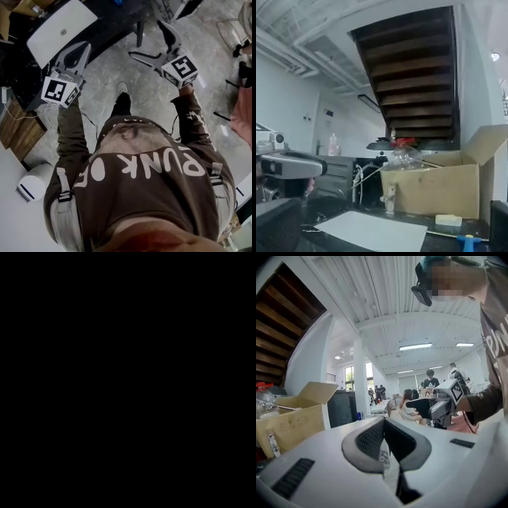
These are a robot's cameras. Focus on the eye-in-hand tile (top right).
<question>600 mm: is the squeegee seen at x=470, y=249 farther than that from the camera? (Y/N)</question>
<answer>N</answer>
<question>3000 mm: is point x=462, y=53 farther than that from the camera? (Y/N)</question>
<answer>N</answer>
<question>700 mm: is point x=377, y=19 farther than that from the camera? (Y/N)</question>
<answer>Y</answer>
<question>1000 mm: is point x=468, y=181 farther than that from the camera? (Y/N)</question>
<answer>N</answer>
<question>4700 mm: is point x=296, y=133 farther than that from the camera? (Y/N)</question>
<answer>N</answer>
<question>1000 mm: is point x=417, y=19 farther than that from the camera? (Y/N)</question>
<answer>Y</answer>
